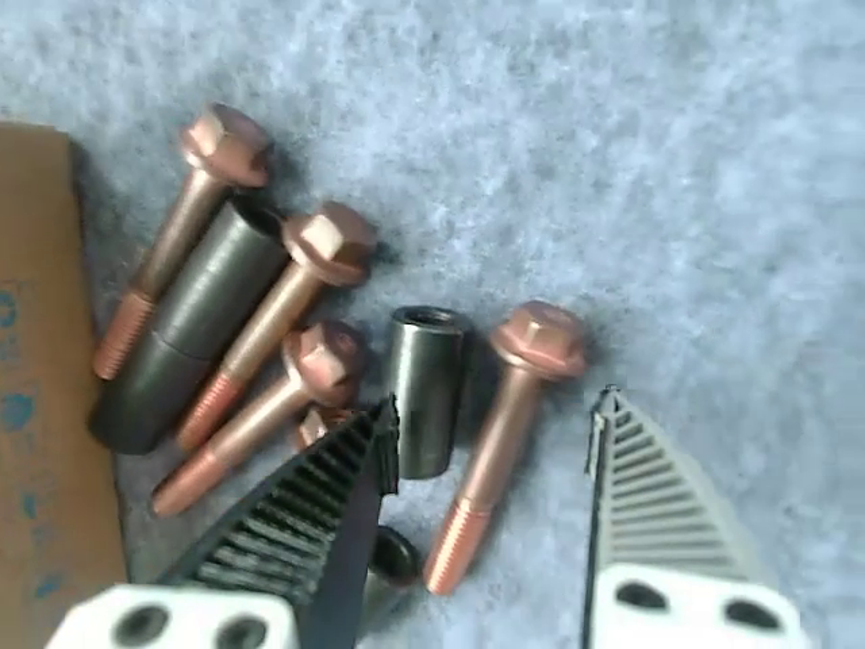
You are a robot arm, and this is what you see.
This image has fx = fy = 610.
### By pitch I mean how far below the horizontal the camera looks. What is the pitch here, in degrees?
About 71°

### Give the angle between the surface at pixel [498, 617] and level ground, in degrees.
About 0°

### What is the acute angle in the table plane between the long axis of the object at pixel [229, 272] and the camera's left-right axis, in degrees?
About 50°

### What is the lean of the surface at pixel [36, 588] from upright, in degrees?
About 0°

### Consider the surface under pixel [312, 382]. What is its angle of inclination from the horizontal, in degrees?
About 13°

